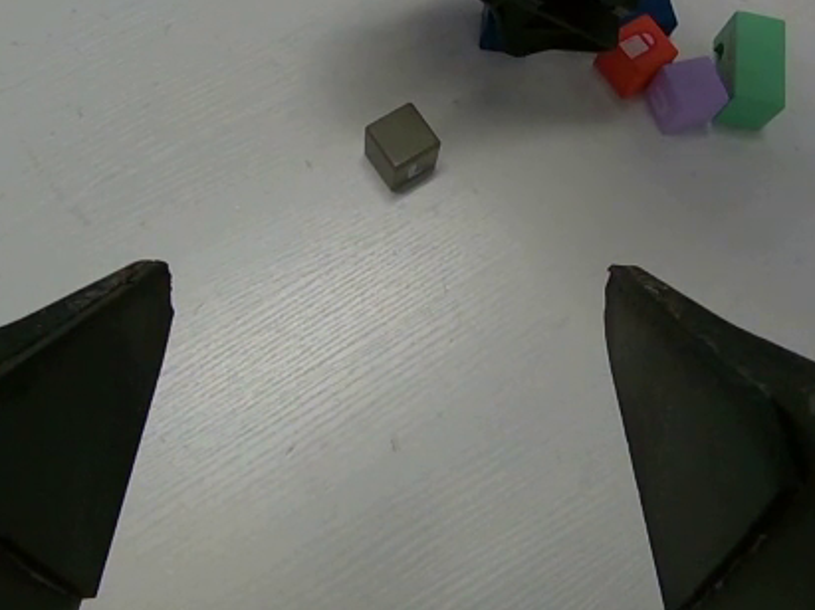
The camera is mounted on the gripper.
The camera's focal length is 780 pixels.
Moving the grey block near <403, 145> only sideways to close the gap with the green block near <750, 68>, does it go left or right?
Right
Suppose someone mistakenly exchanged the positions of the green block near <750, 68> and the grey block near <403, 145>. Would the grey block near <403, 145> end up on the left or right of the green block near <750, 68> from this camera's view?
Right
